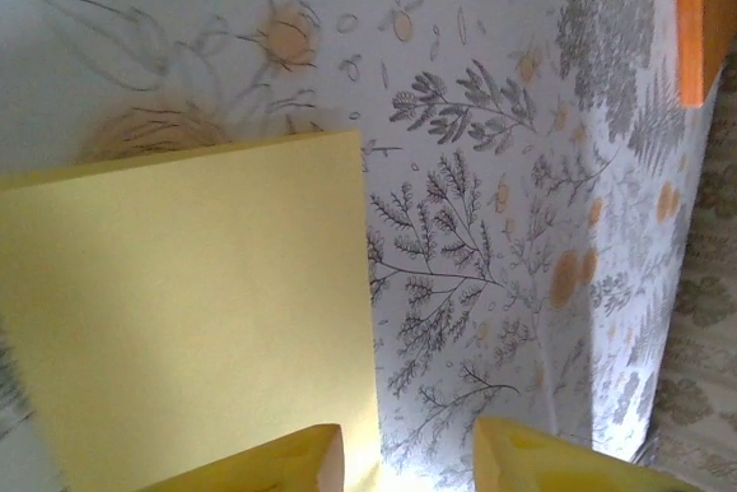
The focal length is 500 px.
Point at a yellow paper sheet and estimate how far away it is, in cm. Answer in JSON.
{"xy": [157, 344], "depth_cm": 11.7}
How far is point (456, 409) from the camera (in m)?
0.250
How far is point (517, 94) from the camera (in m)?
0.234
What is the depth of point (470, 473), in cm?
27.7
